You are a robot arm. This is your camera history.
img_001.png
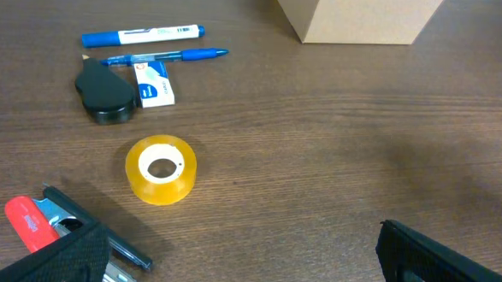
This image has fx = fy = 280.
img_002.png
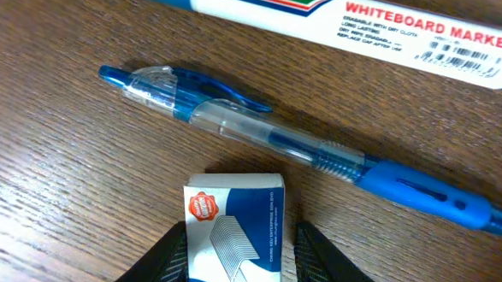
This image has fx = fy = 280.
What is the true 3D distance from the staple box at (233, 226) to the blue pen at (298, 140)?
33 millimetres
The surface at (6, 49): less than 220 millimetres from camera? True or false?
true
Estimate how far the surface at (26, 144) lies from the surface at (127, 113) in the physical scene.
43 millimetres
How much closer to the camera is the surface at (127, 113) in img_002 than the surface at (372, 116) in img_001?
224 millimetres
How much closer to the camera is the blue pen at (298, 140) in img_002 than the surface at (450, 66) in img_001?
335 millimetres
